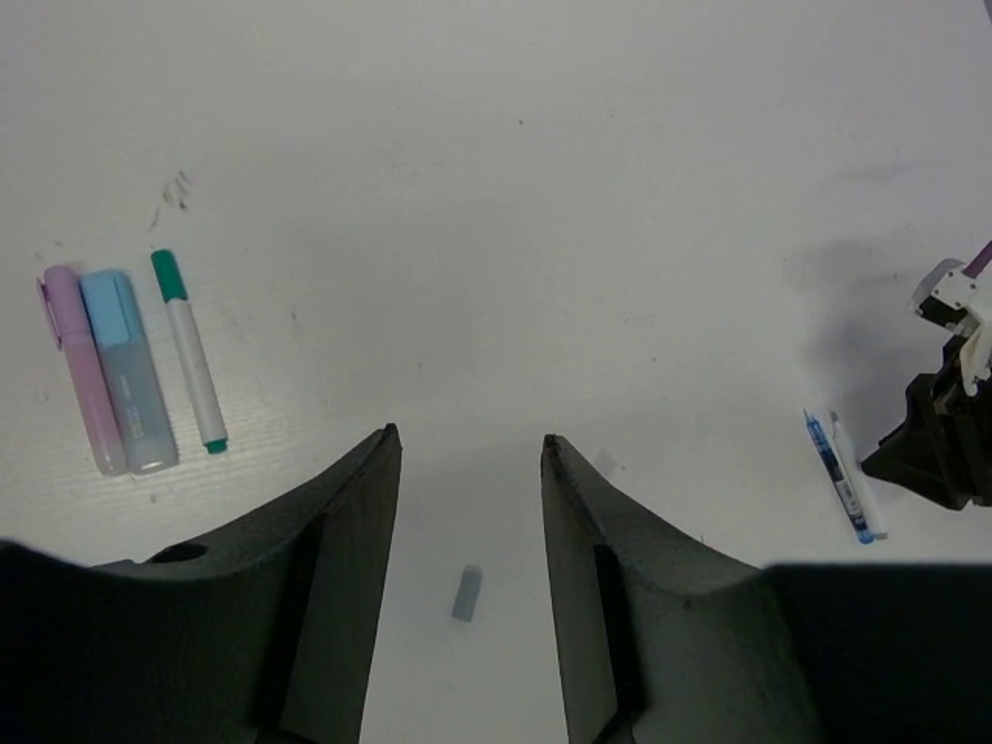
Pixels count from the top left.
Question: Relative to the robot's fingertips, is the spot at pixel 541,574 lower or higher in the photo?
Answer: In the photo, the spot at pixel 541,574 appears lower than the robot's fingertips.

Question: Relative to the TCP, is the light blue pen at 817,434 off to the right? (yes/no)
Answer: Yes

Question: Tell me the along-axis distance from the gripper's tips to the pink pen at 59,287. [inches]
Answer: It's 6.4in.

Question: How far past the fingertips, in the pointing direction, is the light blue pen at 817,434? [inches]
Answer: 8.0in from the fingertips.

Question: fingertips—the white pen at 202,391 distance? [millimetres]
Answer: I estimate 269mm.

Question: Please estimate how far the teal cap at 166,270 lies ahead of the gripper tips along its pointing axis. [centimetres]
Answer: It's 19.6cm.

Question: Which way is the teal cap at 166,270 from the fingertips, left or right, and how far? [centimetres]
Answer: 19.4cm left or so.

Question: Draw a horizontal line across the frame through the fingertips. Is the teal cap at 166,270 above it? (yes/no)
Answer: Yes.

